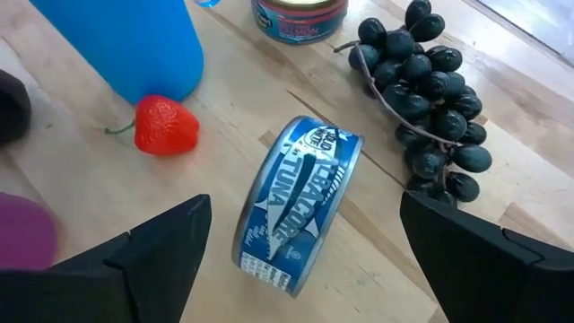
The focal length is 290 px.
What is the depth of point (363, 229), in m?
0.188
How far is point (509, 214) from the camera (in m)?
0.190
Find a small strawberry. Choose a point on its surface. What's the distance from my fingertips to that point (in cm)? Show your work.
Where the fingertips would meet: at (313, 209), depth: about 10.9 cm
Small strawberry: at (166, 126), depth: about 18.2 cm
Forward = object depth - fingertip depth = 18.2 - 10.9 = 7.3 cm
Right of the fingertips: about -8.5 cm
Down from the fingertips: about -3.9 cm
Total distance = sqrt(forward^2 + right^2 + down^2) = sqrt(7.3^2 + (-8.5)^2 + (-3.9)^2) = 11.9 cm
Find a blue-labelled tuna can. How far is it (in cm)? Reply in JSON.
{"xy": [296, 215], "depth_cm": 11.0}
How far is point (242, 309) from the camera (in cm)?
17.2
